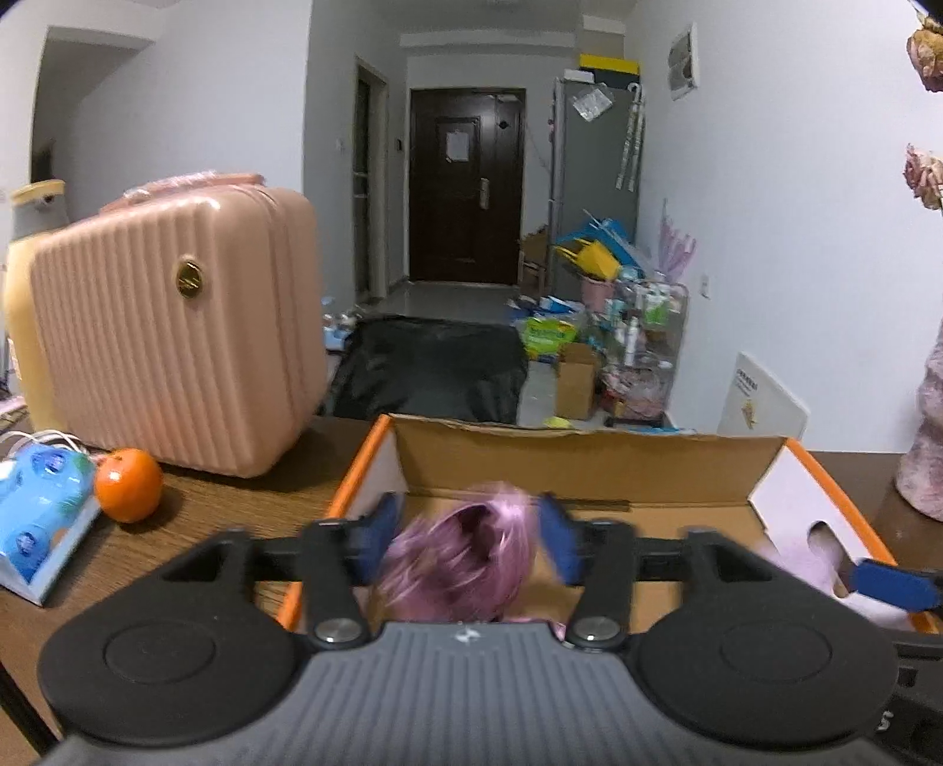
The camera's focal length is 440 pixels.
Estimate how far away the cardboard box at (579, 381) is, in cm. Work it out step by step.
Actual span ≈ 17.4 cm
Edges: (557, 379), (594, 383)
Span in the image = sqrt((594 - 557)^2 + (383 - 379)^2) = 37 px
Distance from the camera = focal length * actual span / span in the image = 440 * 17.4 / 37 = 206.9 cm
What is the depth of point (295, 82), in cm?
193.2
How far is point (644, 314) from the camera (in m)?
1.68
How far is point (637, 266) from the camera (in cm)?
203.4
